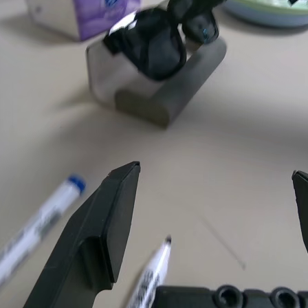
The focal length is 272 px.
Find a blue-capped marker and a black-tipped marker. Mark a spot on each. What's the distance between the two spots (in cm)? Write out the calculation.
Blue-capped marker: pixel (25, 236), depth: about 16.3 cm
Black-tipped marker: pixel (148, 280), depth: about 16.2 cm
Offset across the image: about 8.0 cm
Depth offset = 16.3 - 16.2 = 0.1 cm
Distance = sqrt(offset across the image^2 + depth offset^2) = sqrt(8.0^2 + 0.1^2) = 8.0 cm
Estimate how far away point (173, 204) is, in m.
0.210
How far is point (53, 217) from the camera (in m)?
0.180
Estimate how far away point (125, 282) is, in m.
0.171
